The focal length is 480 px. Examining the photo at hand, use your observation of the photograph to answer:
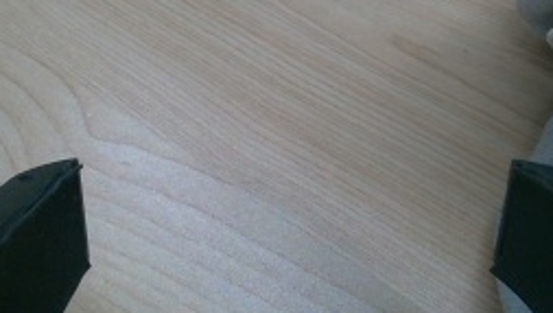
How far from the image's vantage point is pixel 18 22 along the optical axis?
212mm

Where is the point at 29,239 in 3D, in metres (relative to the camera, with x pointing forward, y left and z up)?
(0.073, 0.039, -0.013)

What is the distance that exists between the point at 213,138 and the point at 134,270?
0.181ft

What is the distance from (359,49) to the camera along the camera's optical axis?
19.9 centimetres

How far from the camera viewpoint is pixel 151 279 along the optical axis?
0.152m

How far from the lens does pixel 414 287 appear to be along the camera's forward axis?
14.9cm

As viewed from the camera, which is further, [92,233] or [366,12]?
[366,12]

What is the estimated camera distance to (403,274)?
151 millimetres

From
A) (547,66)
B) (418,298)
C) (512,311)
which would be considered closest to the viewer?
(512,311)

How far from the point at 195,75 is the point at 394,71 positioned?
0.080 meters

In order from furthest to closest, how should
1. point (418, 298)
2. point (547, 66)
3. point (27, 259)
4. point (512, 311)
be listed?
point (547, 66) → point (418, 298) → point (512, 311) → point (27, 259)

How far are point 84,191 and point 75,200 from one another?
0.085 m

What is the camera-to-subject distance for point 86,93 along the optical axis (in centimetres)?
19.1

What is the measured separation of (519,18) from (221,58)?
12.7cm

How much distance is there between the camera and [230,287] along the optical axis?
5.92 inches

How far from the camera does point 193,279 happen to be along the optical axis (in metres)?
0.152

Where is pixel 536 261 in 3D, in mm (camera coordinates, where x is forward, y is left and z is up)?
(87, -46, -19)

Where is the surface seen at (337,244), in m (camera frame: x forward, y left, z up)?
(0.157, -0.020, -0.028)

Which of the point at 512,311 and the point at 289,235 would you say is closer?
the point at 512,311

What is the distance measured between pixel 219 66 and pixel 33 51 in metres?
0.085

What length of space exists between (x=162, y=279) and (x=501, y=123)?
133 millimetres

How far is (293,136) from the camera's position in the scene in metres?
0.178
